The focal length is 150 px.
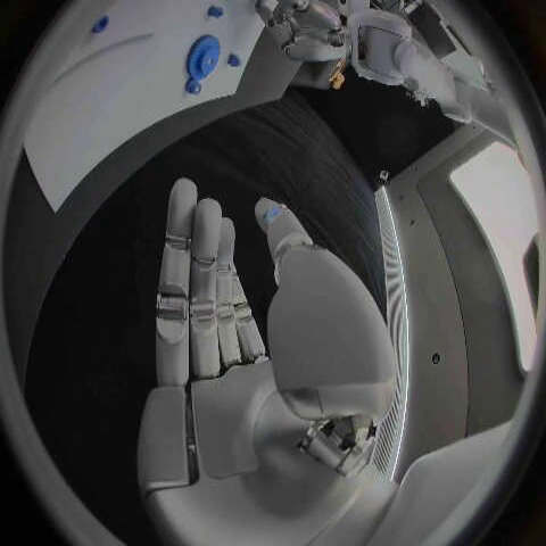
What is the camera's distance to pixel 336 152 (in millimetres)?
1725

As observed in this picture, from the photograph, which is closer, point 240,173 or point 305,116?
point 240,173

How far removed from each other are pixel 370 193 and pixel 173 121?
2862mm

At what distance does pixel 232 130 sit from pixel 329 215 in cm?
91.1

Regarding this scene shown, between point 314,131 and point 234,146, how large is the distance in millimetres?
1311

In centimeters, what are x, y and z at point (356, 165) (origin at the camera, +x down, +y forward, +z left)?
(-148.9, 215.5, -152.8)

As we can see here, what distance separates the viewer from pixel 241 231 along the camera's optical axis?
2.379 ft

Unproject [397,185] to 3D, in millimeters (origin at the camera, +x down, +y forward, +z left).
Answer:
(-1148, 1843, -2131)

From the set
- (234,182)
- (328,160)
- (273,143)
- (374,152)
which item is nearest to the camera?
(234,182)

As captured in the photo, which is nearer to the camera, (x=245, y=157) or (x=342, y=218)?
(x=245, y=157)

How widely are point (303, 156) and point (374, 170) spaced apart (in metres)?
1.921

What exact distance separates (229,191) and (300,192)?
1.841 ft

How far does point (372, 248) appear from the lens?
156.9cm

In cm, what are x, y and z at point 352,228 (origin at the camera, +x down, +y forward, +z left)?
(-35.8, 137.7, -83.6)

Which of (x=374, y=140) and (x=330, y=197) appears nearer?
(x=330, y=197)

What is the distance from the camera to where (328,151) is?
62.12 inches

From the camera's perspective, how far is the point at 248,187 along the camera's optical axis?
31.98 inches

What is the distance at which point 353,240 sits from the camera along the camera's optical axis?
4.344 ft

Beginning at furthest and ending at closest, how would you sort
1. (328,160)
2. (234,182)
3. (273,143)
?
1. (328,160)
2. (273,143)
3. (234,182)

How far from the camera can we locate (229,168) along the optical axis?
77.0 centimetres

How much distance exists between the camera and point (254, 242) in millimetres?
742

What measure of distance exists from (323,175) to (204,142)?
43.56 inches

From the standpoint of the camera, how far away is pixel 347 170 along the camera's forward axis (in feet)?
5.824
